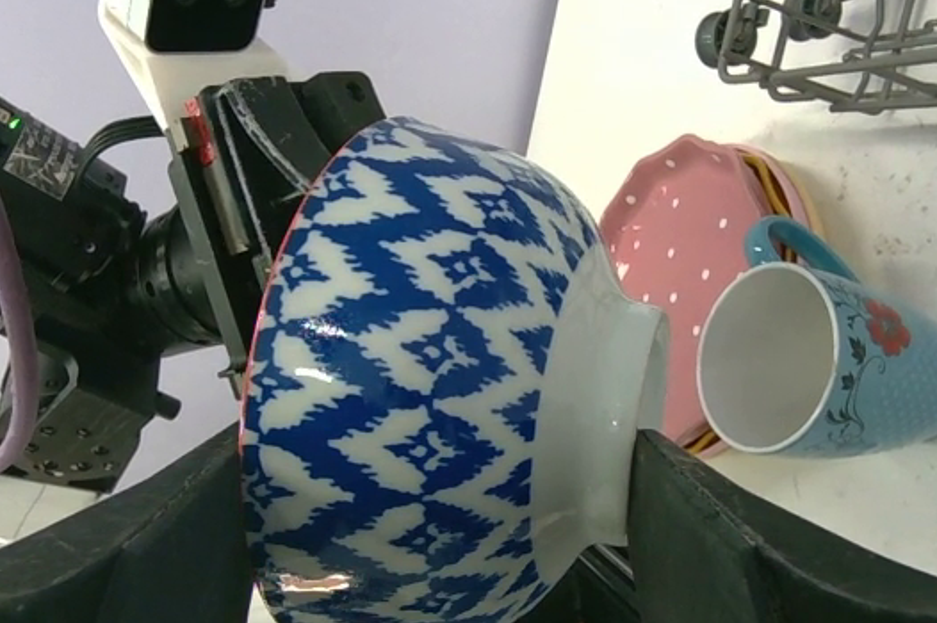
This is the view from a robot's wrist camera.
I'm trying to figure out the layout here. Is the pink plate located at column 684, row 209 on the left or the right of the blue-white bowl located at column 458, row 376 in the photo?
A: left
B: right
B: right
Depth from the camera, the pink plate located at column 684, row 209 as reference: is the light-blue mug closer or farther?
A: farther
B: closer
B: closer
Keeping the light-blue mug where it is, which way must the blue-white bowl located at column 458, row 376 be moved to reach it, right or left?
A: right
B: left
A: right
